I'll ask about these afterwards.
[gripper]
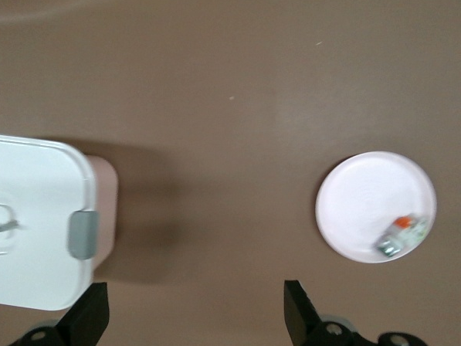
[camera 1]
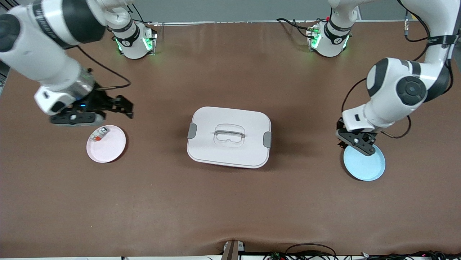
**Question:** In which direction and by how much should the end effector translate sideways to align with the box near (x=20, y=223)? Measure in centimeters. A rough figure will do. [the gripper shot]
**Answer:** Around 26cm left.

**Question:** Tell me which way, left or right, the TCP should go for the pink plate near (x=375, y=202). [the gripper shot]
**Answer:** Hmm, right.

